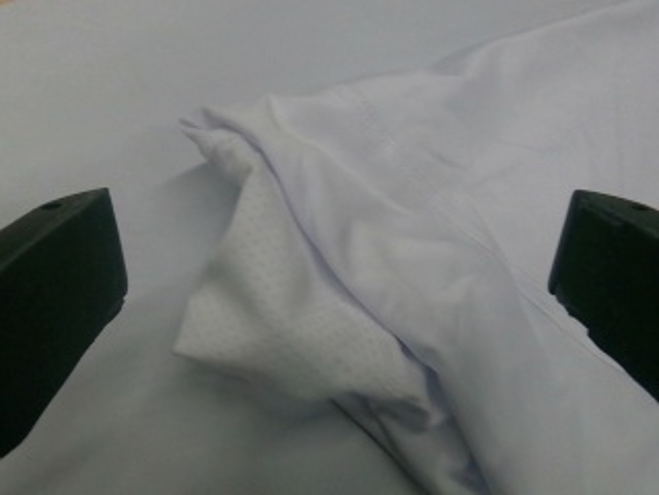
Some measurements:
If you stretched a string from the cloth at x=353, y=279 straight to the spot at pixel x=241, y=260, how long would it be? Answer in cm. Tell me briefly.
Roughly 2.9 centimeters in a straight line.
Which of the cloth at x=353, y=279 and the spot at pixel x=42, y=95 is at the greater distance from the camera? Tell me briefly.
The more distant is the spot at pixel x=42, y=95.
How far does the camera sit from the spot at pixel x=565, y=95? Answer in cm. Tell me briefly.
The camera is 17.3 centimeters from the spot at pixel x=565, y=95.
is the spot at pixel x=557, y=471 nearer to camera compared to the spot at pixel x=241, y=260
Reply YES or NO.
NO.
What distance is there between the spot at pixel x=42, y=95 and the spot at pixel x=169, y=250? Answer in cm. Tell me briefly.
Approximately 6.7 centimeters.
